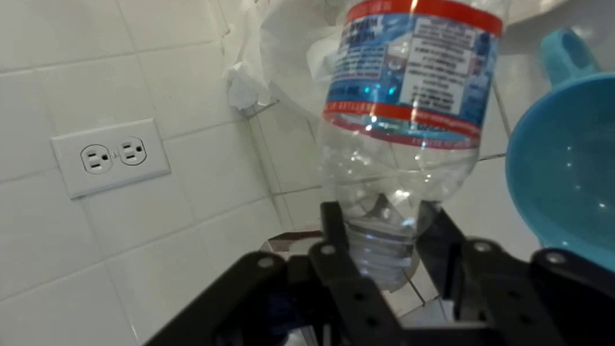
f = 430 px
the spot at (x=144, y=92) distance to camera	51.1 centimeters
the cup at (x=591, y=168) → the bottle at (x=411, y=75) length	16.2 centimeters
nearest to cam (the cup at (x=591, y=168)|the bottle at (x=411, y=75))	The bottle
